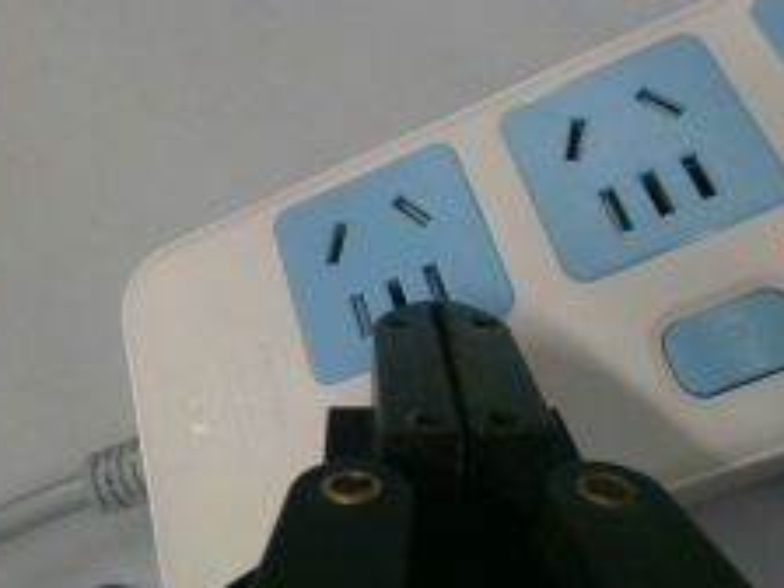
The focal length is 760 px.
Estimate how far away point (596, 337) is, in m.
0.107
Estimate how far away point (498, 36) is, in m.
0.168
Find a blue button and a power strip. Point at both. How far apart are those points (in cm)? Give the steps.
Blue button: pixel (740, 341), depth ≈ 10.1 cm
Power strip: pixel (761, 215), depth ≈ 10.6 cm
Difference across the image ≈ 1.8 cm
Depth difference = 10.6 - 10.1 = 0.5 cm
Distance = sqrt(difference across the image^2 + depth difference^2) = sqrt(1.8^2 + 0.5^2) = 1.9 cm
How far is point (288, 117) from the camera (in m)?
0.180
